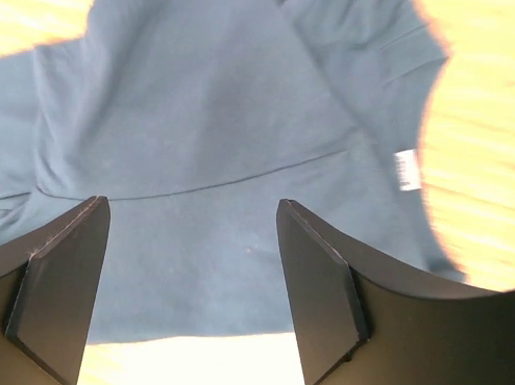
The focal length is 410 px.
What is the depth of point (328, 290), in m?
0.09
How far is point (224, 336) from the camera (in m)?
0.28
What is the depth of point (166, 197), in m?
0.29
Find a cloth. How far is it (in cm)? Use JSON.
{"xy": [213, 96], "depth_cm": 28.7}
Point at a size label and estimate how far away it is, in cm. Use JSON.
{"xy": [406, 158], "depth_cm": 26.8}
